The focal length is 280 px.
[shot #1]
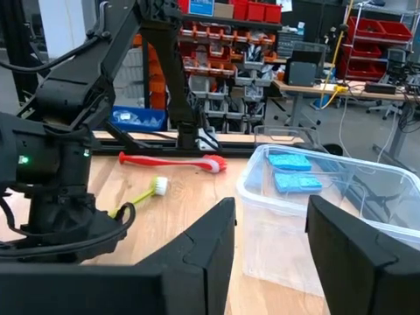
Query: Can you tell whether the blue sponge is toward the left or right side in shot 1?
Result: Right.
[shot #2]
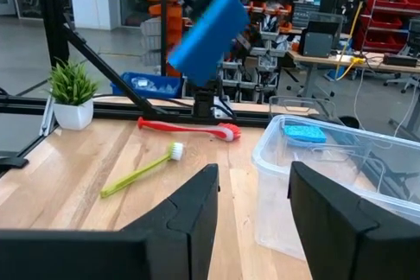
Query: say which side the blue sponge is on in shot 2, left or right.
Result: Right.
